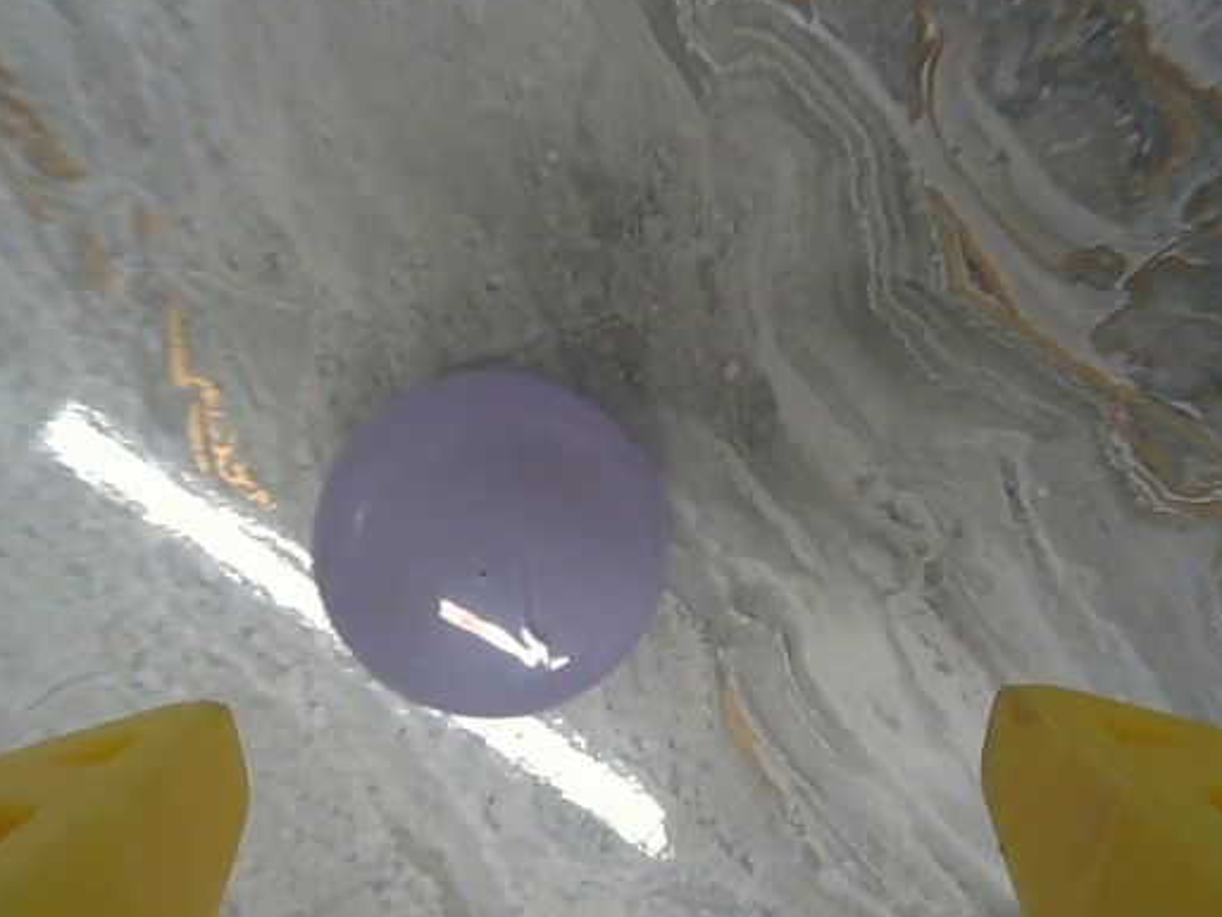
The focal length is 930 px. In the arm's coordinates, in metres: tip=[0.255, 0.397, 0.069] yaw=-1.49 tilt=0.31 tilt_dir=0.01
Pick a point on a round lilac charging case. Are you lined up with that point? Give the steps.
Round lilac charging case: pixel (494, 541)
Spot straight below the gripper: (605, 607)
Gap right in the picture ≈ -0.015 m
Gap up in the picture ≈ 0.011 m
Picture right, in the arm's axes = (cos(yaw), sin(yaw)) = (cos(-1.49), sin(-1.49)) = (0.081, -0.997)
Picture up, in the arm's axes = (-sin(yaw), cos(yaw)) = (0.997, 0.081)
Move = gap right · picture right + gap up · picture up = -0.015 · (0.081, -0.997) + 0.011 · (0.997, 0.081) = (0.010, 0.016) m
Target = tip + move = (0.255, 0.397) + (0.010, 0.016) = (0.265, 0.413) m
Length of the move = √(0.010² + 0.016²) = 0.019 m
Lined up (within 0.02 m)? 0.019 < 0.02, so yes
